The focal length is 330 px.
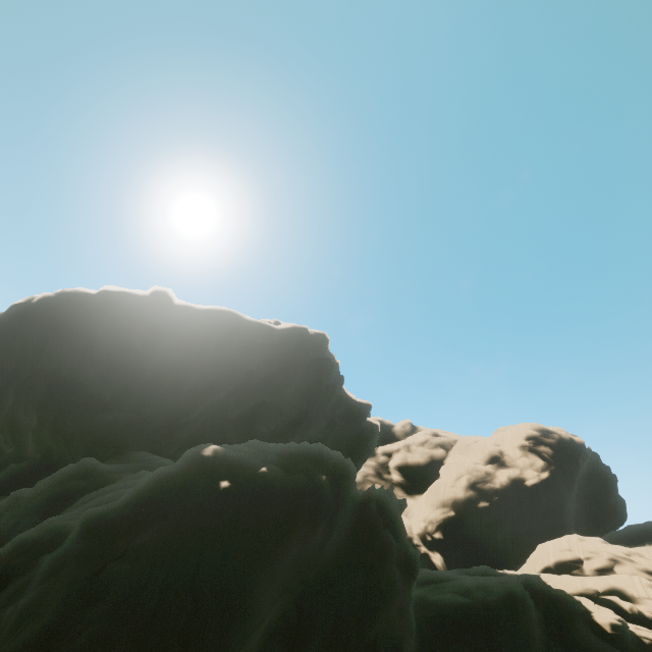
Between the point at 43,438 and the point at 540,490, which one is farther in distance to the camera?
the point at 540,490

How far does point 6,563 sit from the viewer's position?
10.7 meters

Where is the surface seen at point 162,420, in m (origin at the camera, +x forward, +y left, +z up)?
(29.19, 14.64, -8.44)

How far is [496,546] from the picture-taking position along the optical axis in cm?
6284

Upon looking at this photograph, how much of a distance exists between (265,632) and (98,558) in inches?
271

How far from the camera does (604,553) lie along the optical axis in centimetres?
4534

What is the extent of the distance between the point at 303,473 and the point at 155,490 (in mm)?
5833

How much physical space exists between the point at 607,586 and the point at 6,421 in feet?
159

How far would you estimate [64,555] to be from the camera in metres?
10.1

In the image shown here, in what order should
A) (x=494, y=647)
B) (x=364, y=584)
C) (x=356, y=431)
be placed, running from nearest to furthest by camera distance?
(x=364, y=584) → (x=494, y=647) → (x=356, y=431)

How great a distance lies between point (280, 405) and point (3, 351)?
82.7 feet

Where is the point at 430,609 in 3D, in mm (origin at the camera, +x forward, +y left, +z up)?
(16203, -5190, -14102)

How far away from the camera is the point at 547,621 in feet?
57.8

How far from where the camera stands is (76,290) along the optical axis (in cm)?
3353

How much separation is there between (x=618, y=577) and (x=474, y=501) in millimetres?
45872

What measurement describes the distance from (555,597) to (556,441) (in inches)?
2744

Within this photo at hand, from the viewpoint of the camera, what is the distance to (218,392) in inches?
1216

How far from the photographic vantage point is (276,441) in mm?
32438

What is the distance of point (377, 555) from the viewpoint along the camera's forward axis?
13.5 metres

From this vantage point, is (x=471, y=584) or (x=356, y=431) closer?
(x=471, y=584)

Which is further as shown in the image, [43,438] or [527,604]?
[43,438]

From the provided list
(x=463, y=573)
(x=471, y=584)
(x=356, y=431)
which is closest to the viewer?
(x=471, y=584)

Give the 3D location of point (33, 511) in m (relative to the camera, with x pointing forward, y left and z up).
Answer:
(17.25, 15.50, -9.84)
